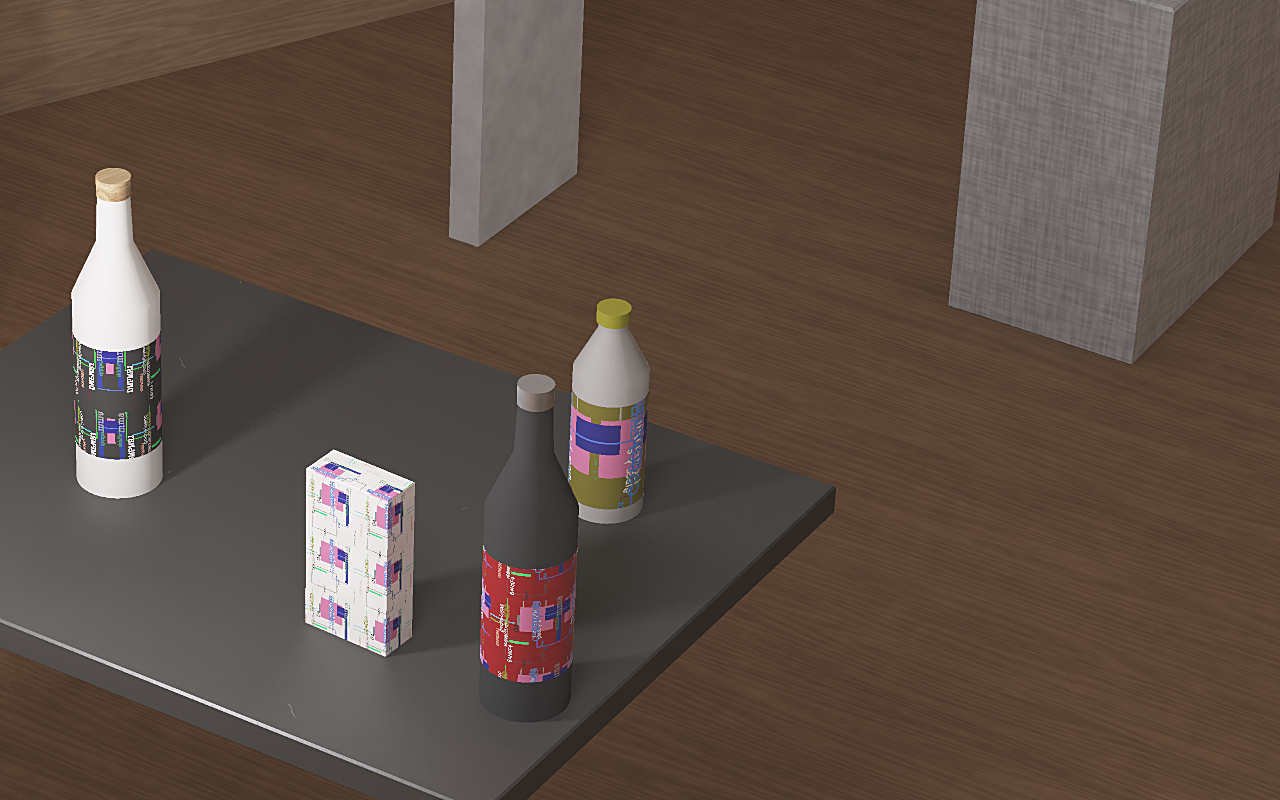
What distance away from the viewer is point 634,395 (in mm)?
3720

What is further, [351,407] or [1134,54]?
[1134,54]

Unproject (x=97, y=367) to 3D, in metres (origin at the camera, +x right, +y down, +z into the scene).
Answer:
(-0.469, -0.028, 3.714)

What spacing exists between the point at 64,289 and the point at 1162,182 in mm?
1428

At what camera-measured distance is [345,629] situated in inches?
141.85

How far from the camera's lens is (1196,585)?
5124mm

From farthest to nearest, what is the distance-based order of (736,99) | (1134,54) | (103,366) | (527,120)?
(736,99) → (527,120) → (1134,54) → (103,366)

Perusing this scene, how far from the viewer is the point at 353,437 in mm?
3885

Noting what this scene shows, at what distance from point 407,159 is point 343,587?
2423 millimetres

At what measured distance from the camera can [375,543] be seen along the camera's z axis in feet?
11.610

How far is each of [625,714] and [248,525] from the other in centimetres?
116.7

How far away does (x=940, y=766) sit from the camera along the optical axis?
15.708 ft

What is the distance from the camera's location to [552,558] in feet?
11.290

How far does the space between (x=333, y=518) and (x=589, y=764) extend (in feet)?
4.136

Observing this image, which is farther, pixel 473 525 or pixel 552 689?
pixel 473 525

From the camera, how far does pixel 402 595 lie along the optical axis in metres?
3.580

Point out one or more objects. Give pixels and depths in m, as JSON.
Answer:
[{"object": "bottle", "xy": [529, 570], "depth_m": 3.442}]

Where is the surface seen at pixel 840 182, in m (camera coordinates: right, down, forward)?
(0.278, -0.301, 5.953)
